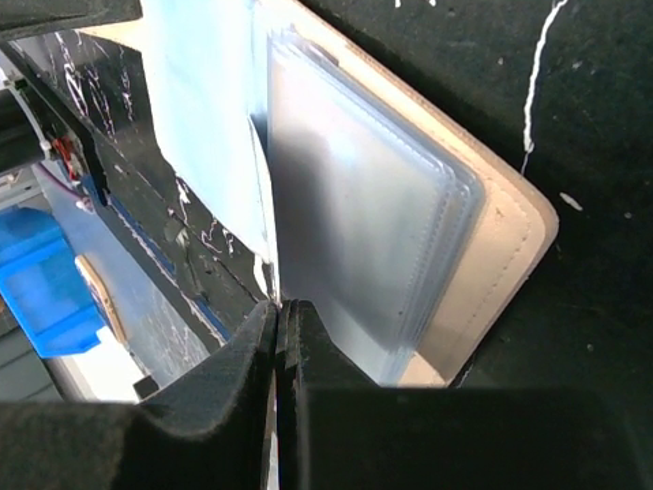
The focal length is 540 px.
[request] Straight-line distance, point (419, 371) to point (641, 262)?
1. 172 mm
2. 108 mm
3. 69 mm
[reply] 3
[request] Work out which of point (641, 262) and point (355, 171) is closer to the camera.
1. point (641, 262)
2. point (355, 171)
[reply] 1
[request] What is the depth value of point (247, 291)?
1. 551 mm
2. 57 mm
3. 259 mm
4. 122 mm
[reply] 3
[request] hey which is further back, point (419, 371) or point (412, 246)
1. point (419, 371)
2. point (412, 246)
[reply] 1
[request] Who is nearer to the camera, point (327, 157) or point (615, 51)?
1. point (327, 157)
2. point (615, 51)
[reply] 2
